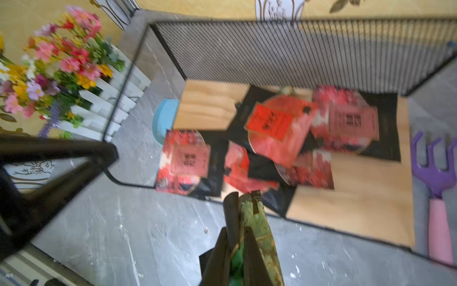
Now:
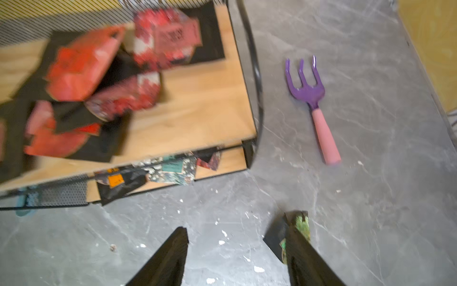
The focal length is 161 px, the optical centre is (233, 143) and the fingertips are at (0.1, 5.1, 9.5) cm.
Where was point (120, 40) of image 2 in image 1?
[312, 117]
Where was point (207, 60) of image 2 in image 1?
[380, 157]
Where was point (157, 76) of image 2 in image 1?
[330, 155]
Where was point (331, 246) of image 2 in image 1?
out of view
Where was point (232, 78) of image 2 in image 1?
[399, 181]
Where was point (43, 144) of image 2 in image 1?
[236, 179]
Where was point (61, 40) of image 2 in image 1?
[257, 96]
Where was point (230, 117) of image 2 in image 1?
[391, 220]
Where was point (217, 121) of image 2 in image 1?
[376, 218]
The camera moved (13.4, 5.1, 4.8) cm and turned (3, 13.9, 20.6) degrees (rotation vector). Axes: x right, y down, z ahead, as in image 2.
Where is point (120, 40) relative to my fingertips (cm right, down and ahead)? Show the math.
Match in image 1: (312, 117)
Lens distortion: small
With the camera's turn undone = (312, 117) rotated by (-3, -13.9, -20.6) degrees = (257, 110)
Disparity in x = 257 - 120 = 137 px
Pixels from centre = 257 - 233 = 24 px
Depth = (focal length × move right - pixels from centre × move ahead) / disparity = (161 × 13.4 - 24 × 4.8) / 137 = (2157.4 - 115.2) / 137 = 2042.2 / 137 = 14.9 cm
Right of the camera ≈ -10.5 cm
Down from the camera ≈ -8.9 cm
From the fingertips = (right, down, depth) - fingertips = (-10.5, -8.9, 14.9) - (0.1, 5.1, 9.5) = (-10.6, -14.0, 5.4) cm
Would closing now pinch that exact spot? no
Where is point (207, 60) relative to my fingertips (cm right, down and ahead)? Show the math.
Match in image 1: (380, 157)
Lens distortion: small
With the camera's turn undone = (380, 157) rotated by (-3, -13.9, -20.6) degrees = (319, 124)
Disparity in x = 319 - 207 = 112 px
Pixels from centre = 319 - 233 = 86 px
Depth = (focal length × move right - pixels from centre × move ahead) / disparity = (161 × 13.4 - 86 × 4.8) / 112 = (2157.4 - 412.8) / 112 = 1744.6 / 112 = 15.6 cm
Right of the camera ≈ -2.5 cm
Down from the camera ≈ -7.6 cm
From the fingertips = (right, down, depth) - fingertips = (-2.5, -7.6, 15.6) - (0.1, 5.1, 9.5) = (-2.6, -12.7, 6.1) cm
Would closing now pinch that exact spot? no
